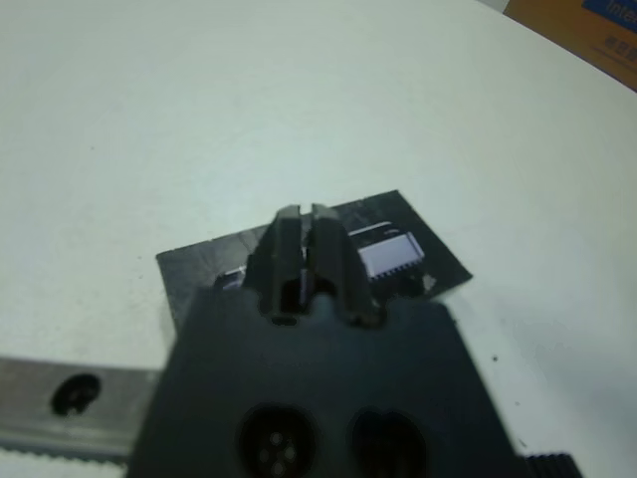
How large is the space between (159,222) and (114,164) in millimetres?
50

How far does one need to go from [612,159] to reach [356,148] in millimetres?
266

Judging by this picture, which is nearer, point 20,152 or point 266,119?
point 20,152

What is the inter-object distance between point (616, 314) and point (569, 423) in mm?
81

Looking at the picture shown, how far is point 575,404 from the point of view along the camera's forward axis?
118mm

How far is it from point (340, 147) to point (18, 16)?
33.3 centimetres

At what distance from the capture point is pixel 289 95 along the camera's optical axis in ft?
0.776

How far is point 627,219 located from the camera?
211 millimetres

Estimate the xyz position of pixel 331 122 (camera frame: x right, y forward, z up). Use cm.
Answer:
(2.1, 22.1, 8.9)

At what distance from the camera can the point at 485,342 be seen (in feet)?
0.423

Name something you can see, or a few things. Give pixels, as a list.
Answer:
- lid (398, 261)

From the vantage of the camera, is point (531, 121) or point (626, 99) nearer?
point (531, 121)

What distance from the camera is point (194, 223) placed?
0.469 feet

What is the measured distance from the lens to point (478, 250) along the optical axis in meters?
0.163

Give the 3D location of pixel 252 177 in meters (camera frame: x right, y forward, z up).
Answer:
(-0.030, 0.170, 0.037)

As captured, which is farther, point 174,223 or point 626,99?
point 626,99

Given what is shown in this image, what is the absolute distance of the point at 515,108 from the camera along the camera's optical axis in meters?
0.299

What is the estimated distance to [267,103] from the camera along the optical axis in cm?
22.3
